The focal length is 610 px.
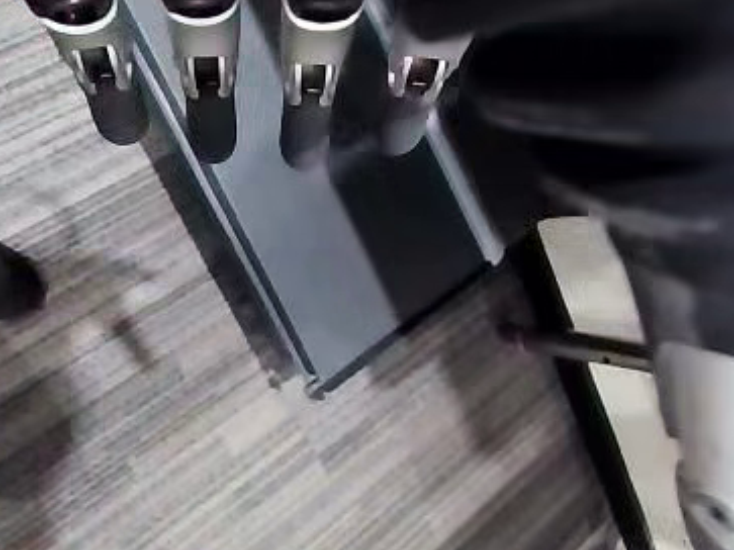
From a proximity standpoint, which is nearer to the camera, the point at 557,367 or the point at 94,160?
the point at 94,160

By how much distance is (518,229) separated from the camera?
0.634 m

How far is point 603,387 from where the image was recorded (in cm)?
84.9

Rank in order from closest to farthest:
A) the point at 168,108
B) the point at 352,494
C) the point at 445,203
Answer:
the point at 168,108, the point at 445,203, the point at 352,494

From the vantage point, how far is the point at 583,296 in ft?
2.484

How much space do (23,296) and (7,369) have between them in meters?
0.068

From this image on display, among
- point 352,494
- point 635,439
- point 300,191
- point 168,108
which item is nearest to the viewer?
point 168,108

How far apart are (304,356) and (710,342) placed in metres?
0.442

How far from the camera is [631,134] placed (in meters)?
0.067

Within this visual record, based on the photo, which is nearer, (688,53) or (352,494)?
(688,53)

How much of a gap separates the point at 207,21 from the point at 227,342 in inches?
20.53

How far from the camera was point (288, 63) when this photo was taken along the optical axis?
0.460 ft

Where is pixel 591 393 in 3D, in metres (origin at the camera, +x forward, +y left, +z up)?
(0.864, -0.295, -0.159)

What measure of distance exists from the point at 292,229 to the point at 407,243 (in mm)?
113

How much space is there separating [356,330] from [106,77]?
0.424 metres

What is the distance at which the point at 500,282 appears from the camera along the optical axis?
813 millimetres

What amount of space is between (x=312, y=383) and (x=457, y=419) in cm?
31.9

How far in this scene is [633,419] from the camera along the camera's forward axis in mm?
841

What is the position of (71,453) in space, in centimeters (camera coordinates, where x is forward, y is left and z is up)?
(53.8, 27.6, -16.7)

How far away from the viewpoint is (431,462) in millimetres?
764

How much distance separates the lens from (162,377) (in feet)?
1.903

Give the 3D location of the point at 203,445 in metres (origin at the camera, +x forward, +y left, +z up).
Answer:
(0.605, 0.167, -0.175)

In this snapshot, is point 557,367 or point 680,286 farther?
point 557,367
